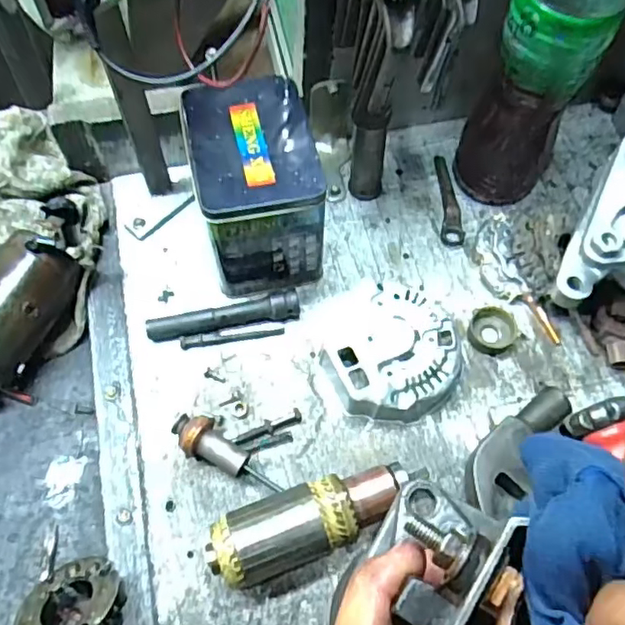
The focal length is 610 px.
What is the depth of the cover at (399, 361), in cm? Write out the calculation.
Edge pixels: (319, 355), (461, 355)
Physical size across the view ≈ 11.4 cm
Size in the image = 461 - 319 = 142 px
Depth = focal length · physical size / size in the image = 610 · 11.4 / 142 = 49.0 cm
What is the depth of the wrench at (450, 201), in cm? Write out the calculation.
Edge pixels: (443, 156), (450, 246)
Physical size across the view ≈ 8.6 cm
Size in the image = √((450 - 443)² + (246 - 156)²) = 90 px
Depth = focal length · physical size / size in the image = 610 · 8.6 / 90 = 58.3 cm
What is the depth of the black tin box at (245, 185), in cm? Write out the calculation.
Edge pixels: (240, 80), (287, 287)
Physical size across the view ≈ 17.6 cm
Size in the image = √((287 - 240)² + (287 - 80)²) = 212 px
Depth = focal length · physical size / size in the image = 610 · 17.6 / 212 = 50.6 cm
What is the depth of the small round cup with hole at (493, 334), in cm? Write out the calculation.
Edge pixels: (467, 331), (519, 331)
Physical size across the view ≈ 4.4 cm
Size in the image = 519 - 467 = 52 px
Depth = focal length · physical size / size in the image = 610 · 4.4 / 52 = 51.6 cm
